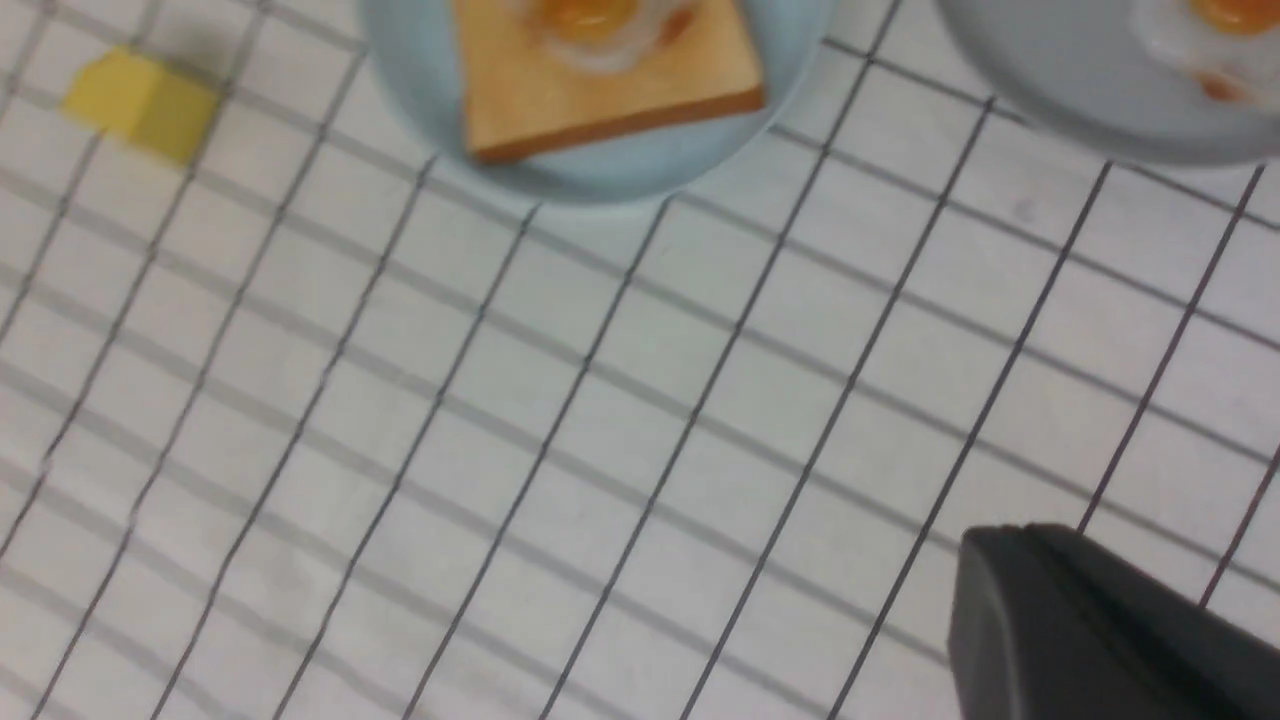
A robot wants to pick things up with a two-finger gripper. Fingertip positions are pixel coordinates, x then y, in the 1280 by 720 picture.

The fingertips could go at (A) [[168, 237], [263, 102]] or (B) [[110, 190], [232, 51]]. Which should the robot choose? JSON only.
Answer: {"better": "B", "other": "misses"}

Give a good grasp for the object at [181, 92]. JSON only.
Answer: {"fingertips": [[128, 170], [186, 53]]}

